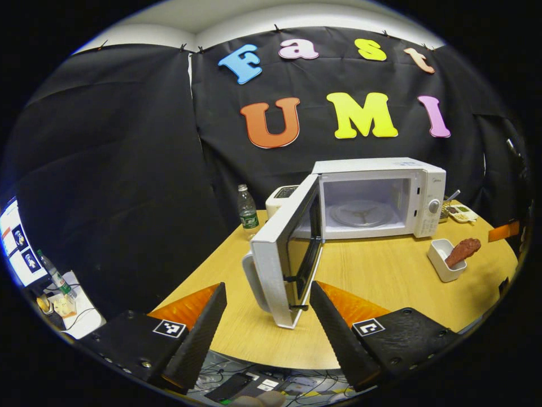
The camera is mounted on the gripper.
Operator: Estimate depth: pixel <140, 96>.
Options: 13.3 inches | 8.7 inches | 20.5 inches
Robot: 20.5 inches
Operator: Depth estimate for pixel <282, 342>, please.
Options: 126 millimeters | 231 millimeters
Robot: 231 millimeters
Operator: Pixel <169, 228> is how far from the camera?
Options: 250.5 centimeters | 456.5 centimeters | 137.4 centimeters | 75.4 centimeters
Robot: 75.4 centimeters
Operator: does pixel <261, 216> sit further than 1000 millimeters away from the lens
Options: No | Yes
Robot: No
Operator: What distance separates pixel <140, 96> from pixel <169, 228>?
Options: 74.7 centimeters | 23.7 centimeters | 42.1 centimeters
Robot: 74.7 centimeters
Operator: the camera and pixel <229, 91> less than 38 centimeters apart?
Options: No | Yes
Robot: No
